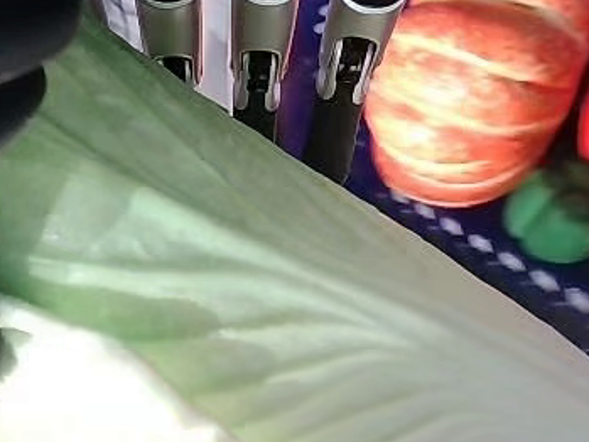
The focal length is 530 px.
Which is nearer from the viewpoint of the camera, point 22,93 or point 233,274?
point 22,93

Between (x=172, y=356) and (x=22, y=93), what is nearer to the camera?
(x=22, y=93)

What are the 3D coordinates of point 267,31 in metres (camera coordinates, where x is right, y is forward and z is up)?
(-0.007, 0.140, 0.049)

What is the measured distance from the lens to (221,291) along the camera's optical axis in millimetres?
97

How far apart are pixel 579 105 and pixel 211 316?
0.416 m

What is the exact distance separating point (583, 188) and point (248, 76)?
1.229 ft

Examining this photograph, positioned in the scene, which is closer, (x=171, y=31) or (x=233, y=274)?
(x=233, y=274)

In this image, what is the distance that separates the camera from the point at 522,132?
1.283ft

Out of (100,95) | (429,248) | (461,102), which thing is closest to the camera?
(100,95)

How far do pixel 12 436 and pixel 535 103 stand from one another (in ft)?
1.224

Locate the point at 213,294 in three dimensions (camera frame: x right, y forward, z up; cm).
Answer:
(-1.5, 9.7, -1.4)

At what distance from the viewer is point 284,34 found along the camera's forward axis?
0.145 meters

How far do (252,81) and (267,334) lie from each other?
83 millimetres

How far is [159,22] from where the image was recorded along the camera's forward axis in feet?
0.421

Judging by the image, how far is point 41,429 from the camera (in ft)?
0.326

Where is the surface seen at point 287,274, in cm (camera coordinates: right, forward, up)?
(-0.1, 10.0, -1.0)

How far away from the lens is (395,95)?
416 mm

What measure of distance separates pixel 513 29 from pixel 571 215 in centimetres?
16.0

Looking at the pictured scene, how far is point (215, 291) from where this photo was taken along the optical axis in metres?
0.097

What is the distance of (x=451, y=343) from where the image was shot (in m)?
0.114

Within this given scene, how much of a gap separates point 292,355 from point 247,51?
0.279 ft

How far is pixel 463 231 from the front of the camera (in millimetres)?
510

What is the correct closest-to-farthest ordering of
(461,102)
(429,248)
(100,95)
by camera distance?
(100,95) → (429,248) → (461,102)
